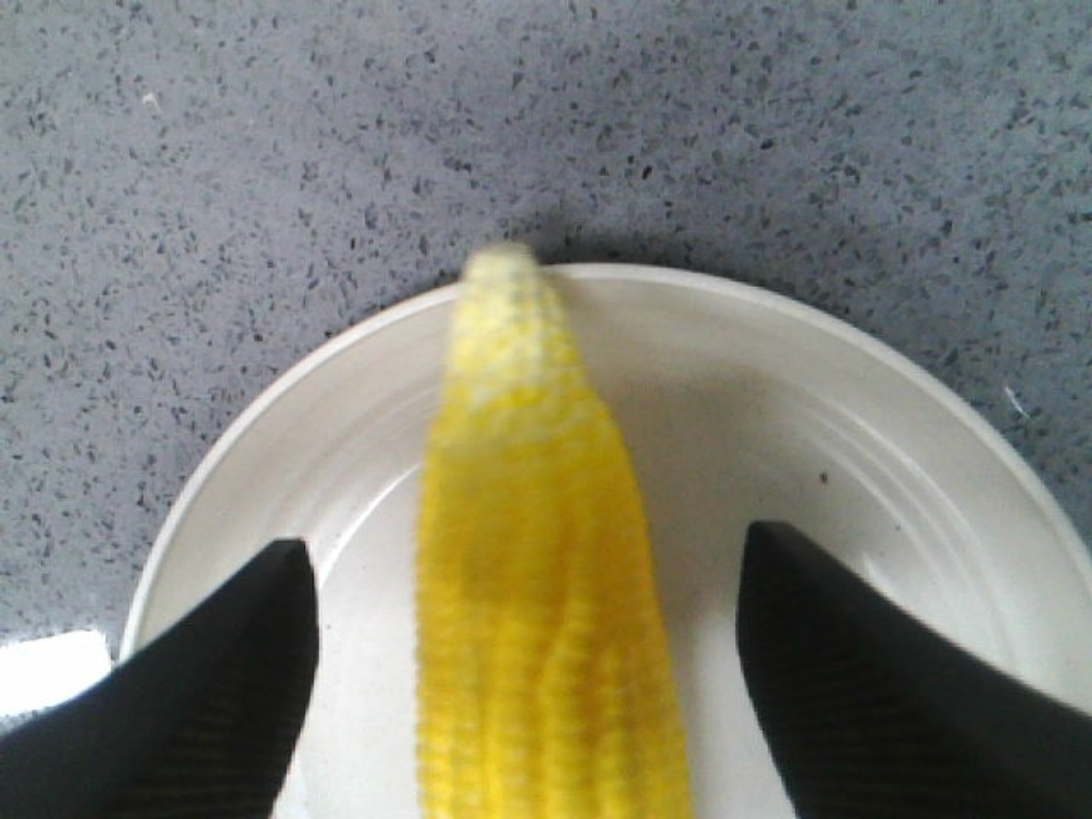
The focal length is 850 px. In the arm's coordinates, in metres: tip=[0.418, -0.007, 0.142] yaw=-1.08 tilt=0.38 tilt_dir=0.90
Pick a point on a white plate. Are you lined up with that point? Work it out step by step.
White plate: at (756, 405)
Spot straight below the gripper: (544, 558)
Gap right in the picture ≈ 0.037 m
Gap up in the picture ≈ 0.023 m
Picture right, in the arm's axes = (cos(yaw), sin(yaw)) = (cos(-1.08), sin(-1.08)) = (0.471, -0.882)
Picture up, in the arm's axes = (-sin(yaw), cos(yaw)) = (0.882, 0.471)
Move = gap right × picture right + gap up × picture up = 0.037 × (0.471, -0.882) + 0.023 × (0.882, 0.471) = (0.038, -0.022) m
Goal = tip + move = (0.418, -0.007) + (0.038, -0.022) = (0.456, -0.029) m
Length of the move = √(0.038² + (-0.022)²) = 0.044 m
Lined up (within 0.02 m)? 0.044 ≥ 0.02, so no
